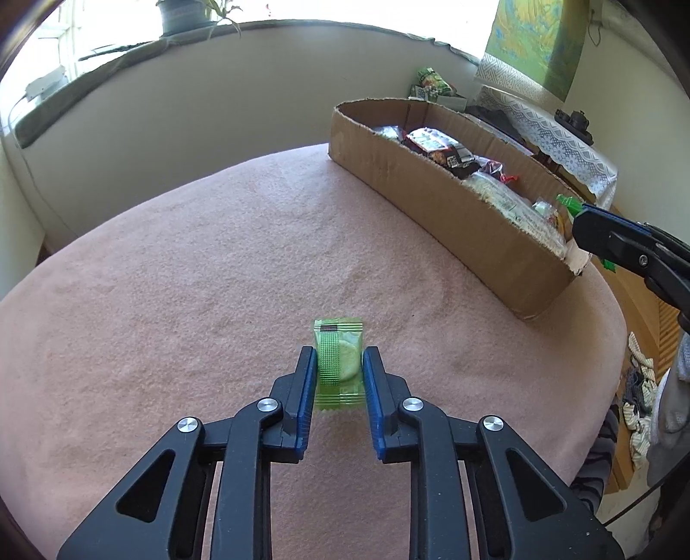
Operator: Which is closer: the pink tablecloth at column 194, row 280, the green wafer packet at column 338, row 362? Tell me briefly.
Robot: Should be the green wafer packet.
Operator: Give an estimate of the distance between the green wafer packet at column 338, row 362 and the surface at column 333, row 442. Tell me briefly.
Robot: About 4.4 centimeters apart.
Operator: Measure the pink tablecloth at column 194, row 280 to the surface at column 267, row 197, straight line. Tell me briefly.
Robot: Best guess: 9.9 centimeters.
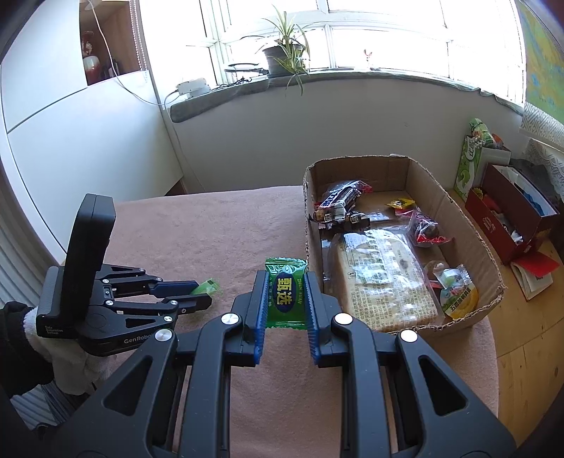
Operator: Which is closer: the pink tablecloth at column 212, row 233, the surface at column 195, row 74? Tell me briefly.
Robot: Should be the pink tablecloth at column 212, row 233.
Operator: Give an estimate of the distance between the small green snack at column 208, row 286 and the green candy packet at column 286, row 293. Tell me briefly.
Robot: About 14.4 centimeters apart.
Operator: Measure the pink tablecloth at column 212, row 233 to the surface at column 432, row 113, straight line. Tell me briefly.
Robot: Best guess: 77.1 centimeters.
